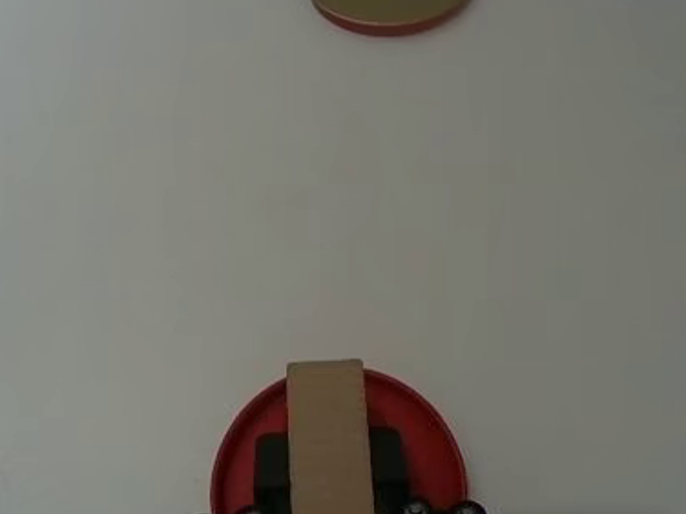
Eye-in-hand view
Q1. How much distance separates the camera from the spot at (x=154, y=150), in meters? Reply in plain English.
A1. The z-distance from the camera to the spot at (x=154, y=150) is 0.234 meters.

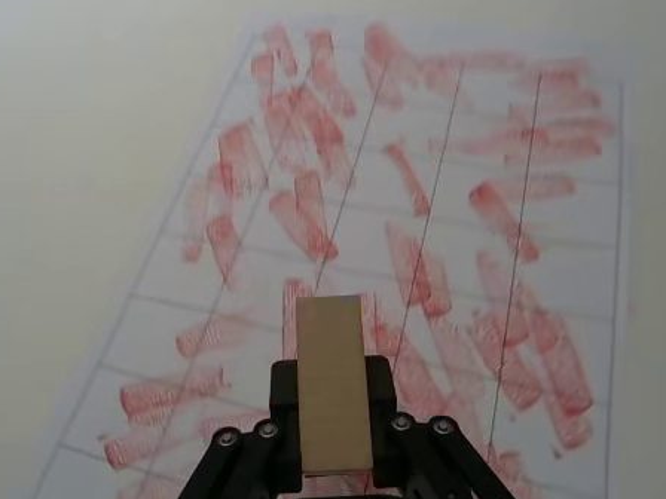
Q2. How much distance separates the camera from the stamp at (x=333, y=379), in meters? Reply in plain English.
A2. The z-distance from the camera to the stamp at (x=333, y=379) is 0.153 meters.

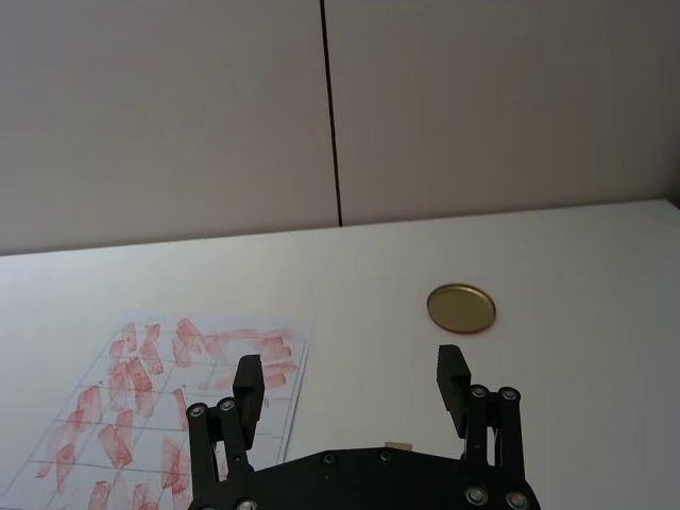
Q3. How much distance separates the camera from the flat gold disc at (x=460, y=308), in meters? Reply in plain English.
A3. The z-distance from the camera to the flat gold disc at (x=460, y=308) is 0.404 meters.

